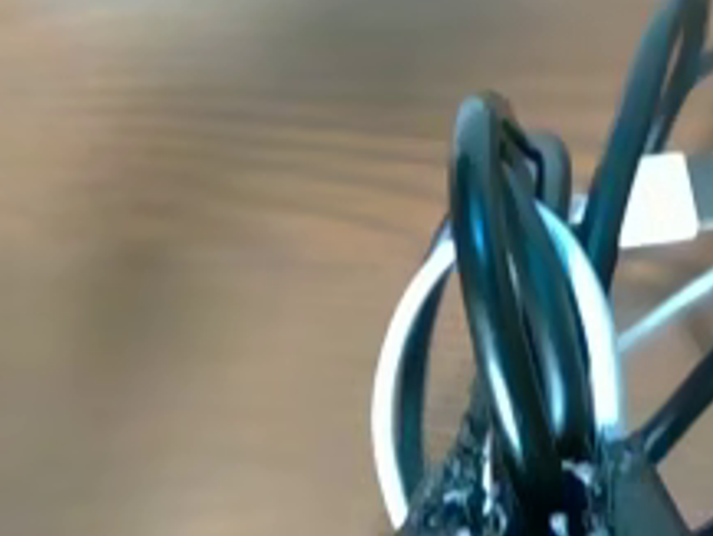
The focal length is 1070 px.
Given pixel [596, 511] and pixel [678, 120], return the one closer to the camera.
Pixel [596, 511] is nearer the lens.
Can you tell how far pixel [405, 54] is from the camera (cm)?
The camera is 41.2 centimeters from pixel [405, 54].
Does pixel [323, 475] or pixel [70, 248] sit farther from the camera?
It's pixel [70, 248].
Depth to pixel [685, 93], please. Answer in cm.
About 31.3 centimeters.
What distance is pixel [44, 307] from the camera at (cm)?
Roughly 50.3 centimeters.
